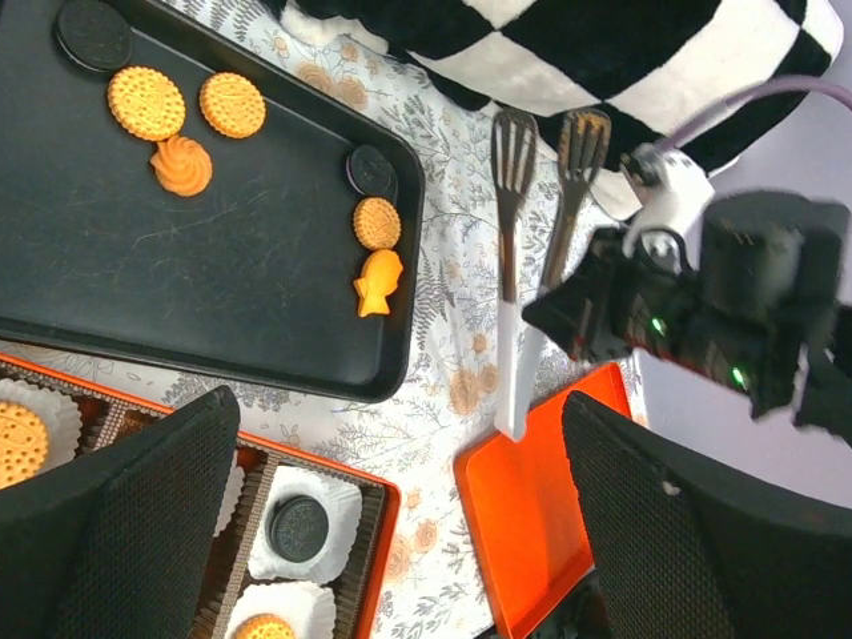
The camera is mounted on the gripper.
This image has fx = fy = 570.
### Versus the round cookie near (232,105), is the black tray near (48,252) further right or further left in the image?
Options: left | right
left

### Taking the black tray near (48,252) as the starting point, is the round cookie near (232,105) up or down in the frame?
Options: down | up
up

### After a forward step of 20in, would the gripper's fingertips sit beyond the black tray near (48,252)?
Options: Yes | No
Yes

